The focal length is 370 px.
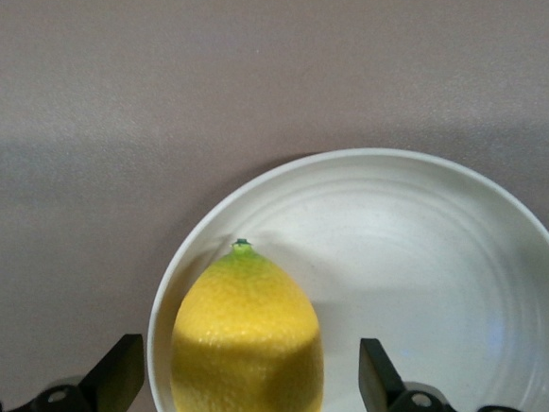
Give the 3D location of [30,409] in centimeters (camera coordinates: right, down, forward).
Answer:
(-6.7, 5.6, 9.9)

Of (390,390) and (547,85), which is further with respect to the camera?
(547,85)

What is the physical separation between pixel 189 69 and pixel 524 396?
0.737 ft

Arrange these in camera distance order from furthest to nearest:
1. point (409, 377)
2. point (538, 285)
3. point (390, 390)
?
1. point (409, 377)
2. point (538, 285)
3. point (390, 390)

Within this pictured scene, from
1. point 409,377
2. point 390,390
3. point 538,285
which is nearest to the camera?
point 390,390

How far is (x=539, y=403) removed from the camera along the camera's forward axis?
17.2cm

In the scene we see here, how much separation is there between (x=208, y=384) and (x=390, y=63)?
0.504 ft

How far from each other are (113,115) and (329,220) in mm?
113

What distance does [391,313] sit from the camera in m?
0.181

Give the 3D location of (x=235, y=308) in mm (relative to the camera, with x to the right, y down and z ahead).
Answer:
(-14, 38, 133)

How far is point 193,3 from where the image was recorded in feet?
0.543

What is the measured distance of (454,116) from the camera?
0.170 meters

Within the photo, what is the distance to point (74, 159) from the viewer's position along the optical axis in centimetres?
17.7

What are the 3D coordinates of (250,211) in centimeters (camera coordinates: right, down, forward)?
(-1.1, 0.2, 16.4)

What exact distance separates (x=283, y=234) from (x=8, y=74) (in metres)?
0.149

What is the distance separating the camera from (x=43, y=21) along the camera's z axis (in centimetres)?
16.8

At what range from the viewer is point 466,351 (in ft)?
0.597

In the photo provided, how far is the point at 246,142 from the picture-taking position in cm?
17.5

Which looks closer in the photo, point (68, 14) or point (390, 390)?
point (390, 390)

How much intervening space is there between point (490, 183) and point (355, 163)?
0.055 m

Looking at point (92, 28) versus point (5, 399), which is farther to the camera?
point (5, 399)

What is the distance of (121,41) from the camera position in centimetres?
16.9
